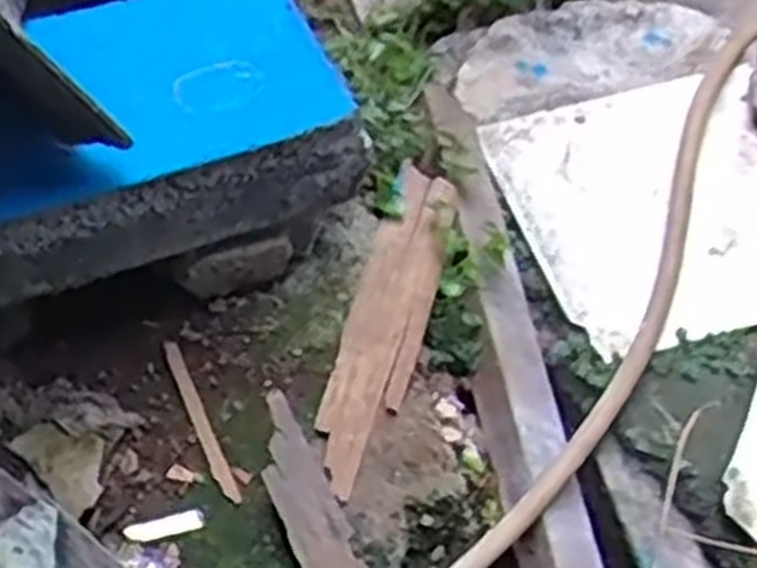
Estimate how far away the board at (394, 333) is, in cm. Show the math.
Edges: (441, 177), (334, 494)
Actual size ≈ 27.2 cm
Apparent size = √((441 − 334)² + (494 − 177)²) = 335 px
Focal length ≈ 1060 px
Depth = focal length × actual size ÷ apparent size = 1060 × 27.2 ÷ 335 = 86.1 cm
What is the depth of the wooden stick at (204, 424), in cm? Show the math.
Edges: (165, 341), (235, 503)
Actual size ≈ 13.6 cm
Apparent size = √((235 − 165)² + (503 − 341)²) = 176 px
Depth = focal length × actual size ÷ apparent size = 1060 × 13.6 ÷ 176 = 81.9 cm
